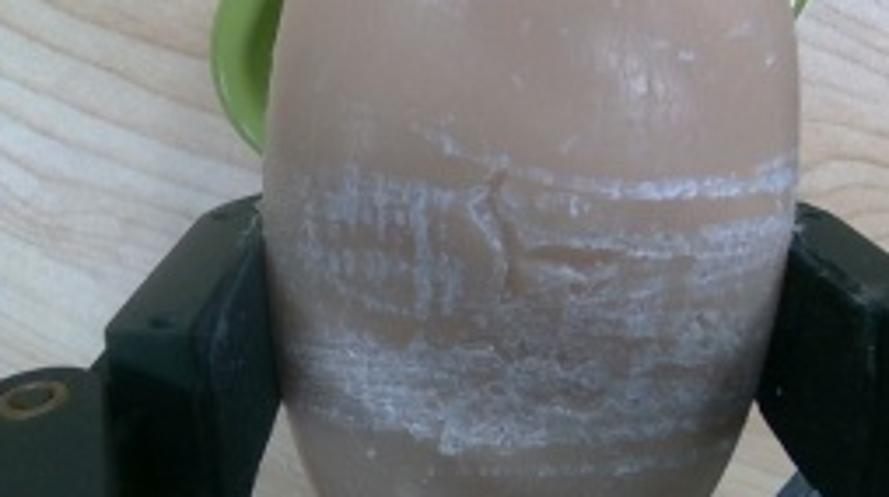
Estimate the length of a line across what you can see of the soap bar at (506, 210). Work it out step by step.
Real span ≈ 5.6 cm
Edge pixels: (264, 210), (792, 210)
Span in pixels = 792 - 264 = 528 px
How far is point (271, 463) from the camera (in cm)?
20.6
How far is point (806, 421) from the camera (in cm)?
8.2
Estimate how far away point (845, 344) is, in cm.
7.5
